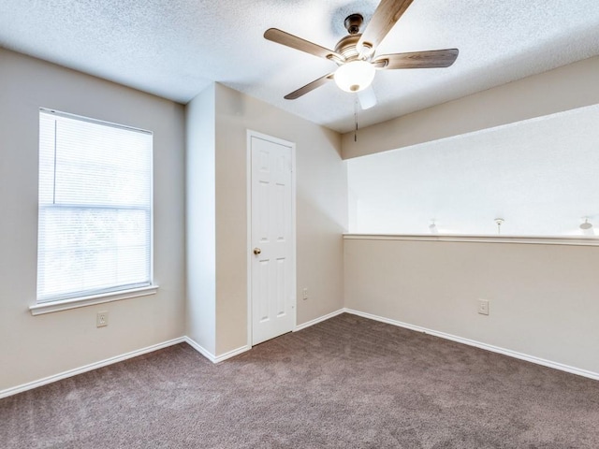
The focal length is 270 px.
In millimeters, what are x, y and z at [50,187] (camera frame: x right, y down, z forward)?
(-1889, -280, 2055)

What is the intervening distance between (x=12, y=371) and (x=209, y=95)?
8.32ft

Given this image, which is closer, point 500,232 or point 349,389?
point 349,389

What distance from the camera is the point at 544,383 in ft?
6.49

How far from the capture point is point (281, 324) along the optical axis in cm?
288

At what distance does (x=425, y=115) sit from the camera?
2.91 metres

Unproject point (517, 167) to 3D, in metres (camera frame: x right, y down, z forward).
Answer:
(2.60, -0.68, 3.24)

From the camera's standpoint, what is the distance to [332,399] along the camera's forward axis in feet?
5.96

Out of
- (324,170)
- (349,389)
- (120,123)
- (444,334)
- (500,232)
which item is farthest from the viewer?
(500,232)

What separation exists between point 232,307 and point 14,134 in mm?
2045

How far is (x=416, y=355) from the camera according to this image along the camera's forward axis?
2.42 metres

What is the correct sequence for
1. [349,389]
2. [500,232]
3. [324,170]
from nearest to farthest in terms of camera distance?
1. [349,389]
2. [324,170]
3. [500,232]

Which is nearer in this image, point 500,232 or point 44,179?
point 44,179

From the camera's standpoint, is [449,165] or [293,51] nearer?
[293,51]

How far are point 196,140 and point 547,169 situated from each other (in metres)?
3.87

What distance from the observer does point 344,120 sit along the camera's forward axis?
3.24 meters

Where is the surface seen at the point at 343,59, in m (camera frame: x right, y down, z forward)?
(0.27, -0.99, 1.63)

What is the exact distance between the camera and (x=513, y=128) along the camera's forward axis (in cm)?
281

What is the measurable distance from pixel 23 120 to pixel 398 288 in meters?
3.69

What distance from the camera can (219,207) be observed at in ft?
7.77

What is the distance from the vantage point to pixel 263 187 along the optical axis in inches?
107

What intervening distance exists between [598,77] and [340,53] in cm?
201

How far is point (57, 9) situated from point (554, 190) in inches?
191
